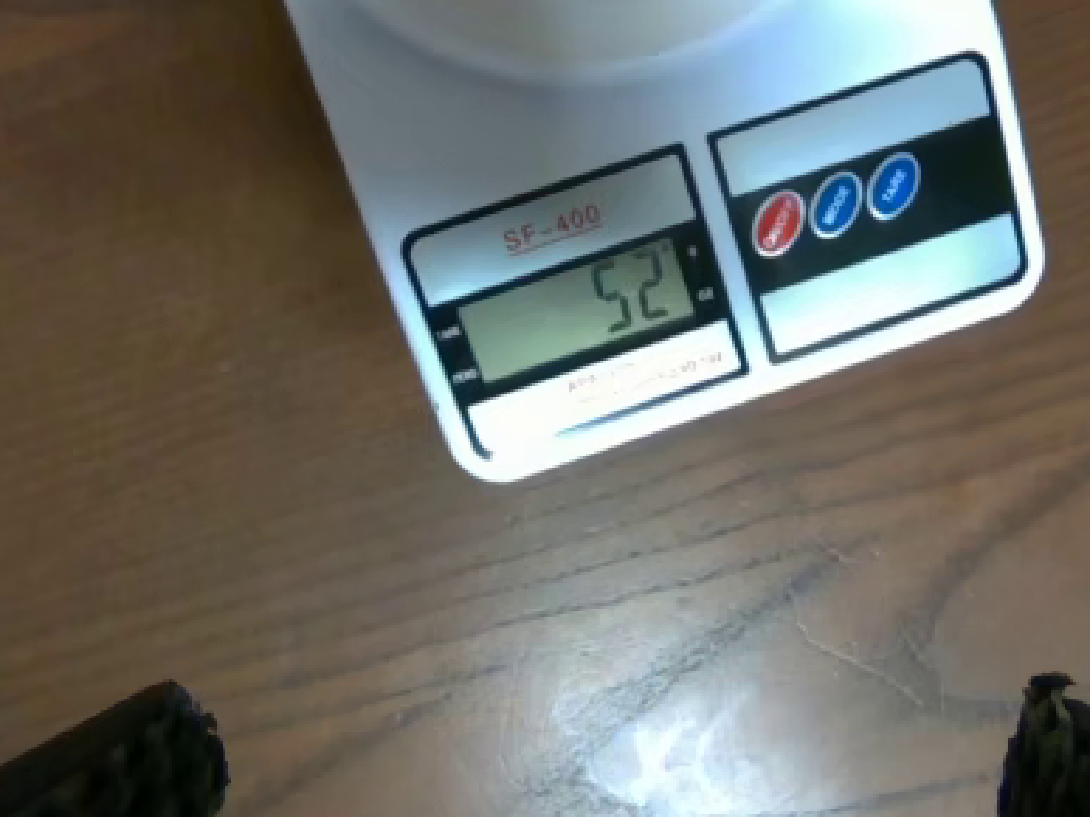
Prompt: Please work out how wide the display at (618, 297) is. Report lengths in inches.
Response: 0.8 inches

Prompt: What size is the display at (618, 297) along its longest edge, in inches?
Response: Roughly 2.0 inches at its longest.

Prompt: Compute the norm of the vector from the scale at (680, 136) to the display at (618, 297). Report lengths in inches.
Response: Somewhere around 1.5 inches.

